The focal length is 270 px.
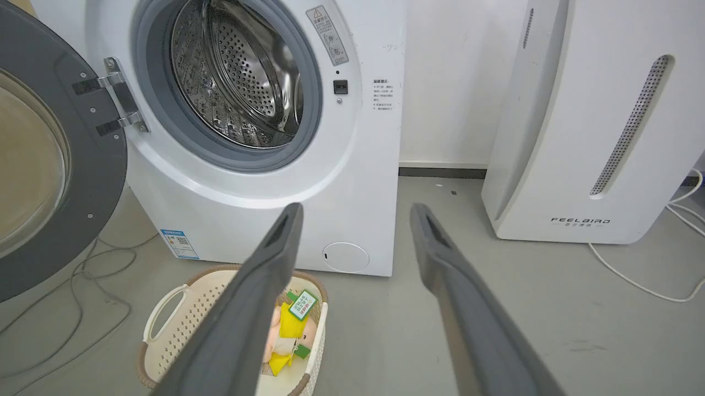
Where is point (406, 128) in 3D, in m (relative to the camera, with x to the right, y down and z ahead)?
(0.195, -0.234, 0.969)

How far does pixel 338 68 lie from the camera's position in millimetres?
416

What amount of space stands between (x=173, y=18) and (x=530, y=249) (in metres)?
0.974

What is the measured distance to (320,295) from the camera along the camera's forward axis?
51.9 centimetres

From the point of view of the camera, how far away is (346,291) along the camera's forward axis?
26.71 inches

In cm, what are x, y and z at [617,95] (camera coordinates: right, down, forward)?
(50.2, -18.5, 48.9)

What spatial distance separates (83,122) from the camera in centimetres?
43.7

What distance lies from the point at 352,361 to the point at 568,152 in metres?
0.636

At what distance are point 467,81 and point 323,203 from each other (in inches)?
24.90

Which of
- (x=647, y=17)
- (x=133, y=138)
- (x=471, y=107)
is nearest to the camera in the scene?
(x=647, y=17)

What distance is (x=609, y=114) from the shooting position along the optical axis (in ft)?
1.677

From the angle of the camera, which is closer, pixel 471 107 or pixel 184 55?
pixel 184 55

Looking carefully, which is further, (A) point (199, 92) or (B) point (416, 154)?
(B) point (416, 154)

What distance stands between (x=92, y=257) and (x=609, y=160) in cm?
144.2

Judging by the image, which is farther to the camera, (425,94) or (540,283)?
(425,94)

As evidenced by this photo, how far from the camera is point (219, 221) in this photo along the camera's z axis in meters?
0.637

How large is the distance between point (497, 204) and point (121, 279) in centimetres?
109.3

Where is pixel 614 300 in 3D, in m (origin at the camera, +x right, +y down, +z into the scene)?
(0.615, 0.250, 0.604)

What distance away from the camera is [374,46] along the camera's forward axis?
0.374 metres

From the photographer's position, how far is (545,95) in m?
0.552

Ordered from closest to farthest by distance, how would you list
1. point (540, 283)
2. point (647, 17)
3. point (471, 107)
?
point (647, 17) < point (540, 283) < point (471, 107)

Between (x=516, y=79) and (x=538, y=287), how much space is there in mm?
510

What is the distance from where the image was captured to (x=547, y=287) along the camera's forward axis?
651 millimetres
